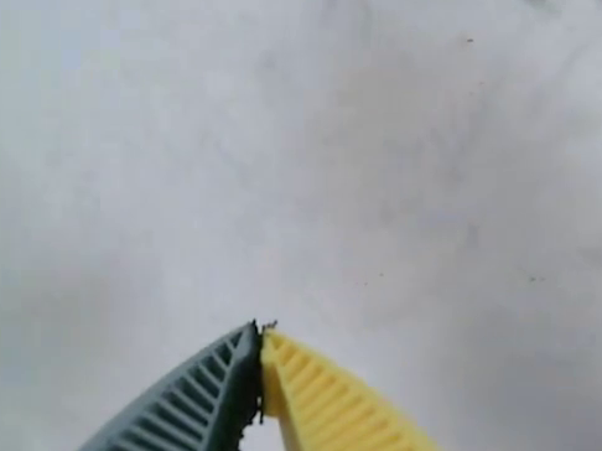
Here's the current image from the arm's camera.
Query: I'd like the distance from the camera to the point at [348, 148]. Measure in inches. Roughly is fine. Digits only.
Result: 8
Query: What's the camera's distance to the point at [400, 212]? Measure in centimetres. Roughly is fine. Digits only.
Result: 20
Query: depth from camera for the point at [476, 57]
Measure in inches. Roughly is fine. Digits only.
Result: 8
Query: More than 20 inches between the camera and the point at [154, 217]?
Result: No
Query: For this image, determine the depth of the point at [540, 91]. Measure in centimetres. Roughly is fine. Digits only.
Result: 20
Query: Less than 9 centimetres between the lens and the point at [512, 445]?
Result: No
